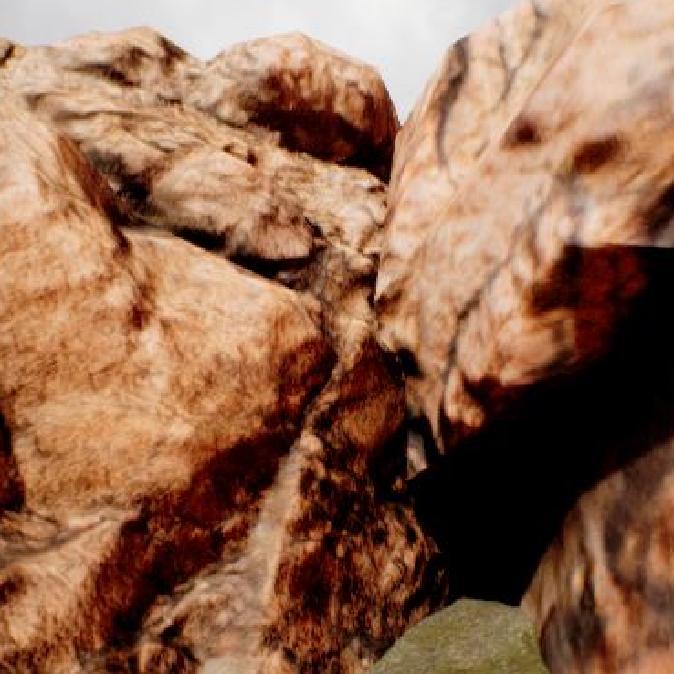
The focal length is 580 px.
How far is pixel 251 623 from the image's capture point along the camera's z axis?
22.4ft

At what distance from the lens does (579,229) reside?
191 inches

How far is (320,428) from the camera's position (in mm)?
7574

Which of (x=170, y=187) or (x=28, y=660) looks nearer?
(x=28, y=660)

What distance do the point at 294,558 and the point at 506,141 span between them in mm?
5411

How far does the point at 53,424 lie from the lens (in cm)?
627

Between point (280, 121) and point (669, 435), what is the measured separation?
27.7 ft

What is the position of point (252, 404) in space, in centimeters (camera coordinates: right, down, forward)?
(-98, 84, 692)

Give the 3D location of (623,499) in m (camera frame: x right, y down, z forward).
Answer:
(2.85, 1.62, 5.50)

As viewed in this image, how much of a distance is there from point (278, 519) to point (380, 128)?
823cm

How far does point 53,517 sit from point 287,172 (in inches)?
260

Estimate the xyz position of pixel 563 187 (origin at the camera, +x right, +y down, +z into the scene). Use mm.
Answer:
(1937, -1236, 5125)

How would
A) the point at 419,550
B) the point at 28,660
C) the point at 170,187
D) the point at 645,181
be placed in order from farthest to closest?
the point at 419,550 → the point at 170,187 → the point at 28,660 → the point at 645,181

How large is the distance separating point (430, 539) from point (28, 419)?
655 cm

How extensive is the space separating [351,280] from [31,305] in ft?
15.5

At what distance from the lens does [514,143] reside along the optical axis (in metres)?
6.04

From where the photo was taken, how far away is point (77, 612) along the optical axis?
5.89m

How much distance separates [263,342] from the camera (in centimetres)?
689

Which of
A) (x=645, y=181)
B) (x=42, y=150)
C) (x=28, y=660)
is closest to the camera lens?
(x=645, y=181)

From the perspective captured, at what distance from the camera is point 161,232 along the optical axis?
24.3 ft

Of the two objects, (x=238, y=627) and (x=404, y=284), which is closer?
(x=238, y=627)

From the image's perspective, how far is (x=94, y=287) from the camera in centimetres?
623

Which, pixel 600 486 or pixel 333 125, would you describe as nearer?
pixel 600 486
